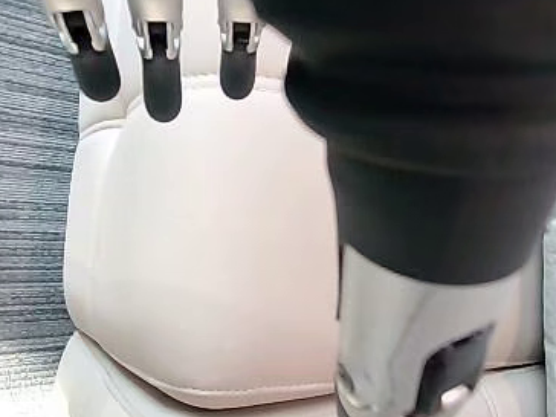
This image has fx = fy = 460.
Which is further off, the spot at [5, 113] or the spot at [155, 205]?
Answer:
the spot at [5, 113]
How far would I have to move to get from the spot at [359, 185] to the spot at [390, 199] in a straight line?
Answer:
about 0.5 centimeters
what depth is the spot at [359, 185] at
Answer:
about 6.7 centimeters
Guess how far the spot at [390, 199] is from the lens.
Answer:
about 6.5 centimeters
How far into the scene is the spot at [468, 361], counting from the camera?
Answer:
about 7.9 centimeters
